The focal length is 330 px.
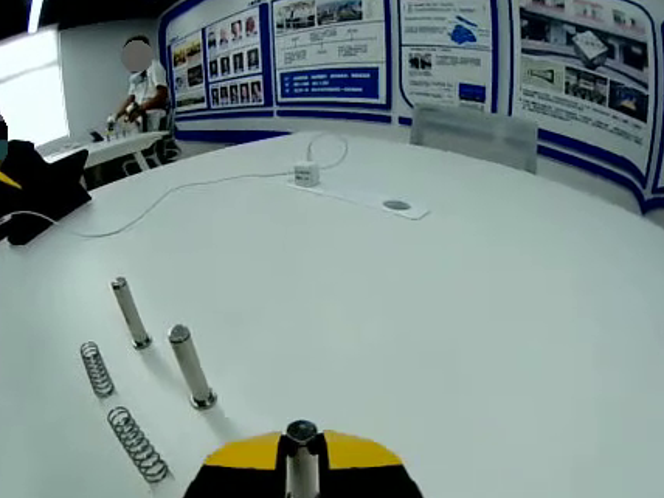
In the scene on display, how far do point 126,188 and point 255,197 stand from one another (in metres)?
0.372

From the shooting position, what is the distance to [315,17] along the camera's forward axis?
2.150 meters

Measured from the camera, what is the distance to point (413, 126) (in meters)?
1.012

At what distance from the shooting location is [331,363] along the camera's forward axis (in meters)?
0.208

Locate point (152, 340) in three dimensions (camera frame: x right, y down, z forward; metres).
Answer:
(-0.138, 0.069, 0.219)

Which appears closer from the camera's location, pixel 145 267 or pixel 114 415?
pixel 114 415

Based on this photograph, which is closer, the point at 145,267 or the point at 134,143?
the point at 145,267

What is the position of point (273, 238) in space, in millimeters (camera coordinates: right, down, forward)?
(-68, -13, 378)

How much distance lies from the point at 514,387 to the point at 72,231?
24.79 inches

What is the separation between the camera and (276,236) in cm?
38.2

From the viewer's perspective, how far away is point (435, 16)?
5.409 ft

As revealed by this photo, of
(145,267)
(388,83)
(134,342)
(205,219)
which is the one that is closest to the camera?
(134,342)

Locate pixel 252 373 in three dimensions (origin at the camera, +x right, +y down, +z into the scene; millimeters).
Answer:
(-51, 80, 197)

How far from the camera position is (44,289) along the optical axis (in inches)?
10.89

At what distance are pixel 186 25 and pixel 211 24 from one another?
60.4 centimetres

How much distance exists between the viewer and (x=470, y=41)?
1602mm

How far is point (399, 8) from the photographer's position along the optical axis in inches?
69.15

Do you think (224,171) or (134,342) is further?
(224,171)

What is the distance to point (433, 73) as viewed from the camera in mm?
1860

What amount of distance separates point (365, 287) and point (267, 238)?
0.146 m

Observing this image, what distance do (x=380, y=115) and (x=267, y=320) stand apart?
2.292m

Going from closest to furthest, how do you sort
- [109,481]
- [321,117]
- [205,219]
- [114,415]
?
[109,481] → [114,415] → [205,219] → [321,117]

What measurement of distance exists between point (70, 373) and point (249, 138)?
3404 millimetres
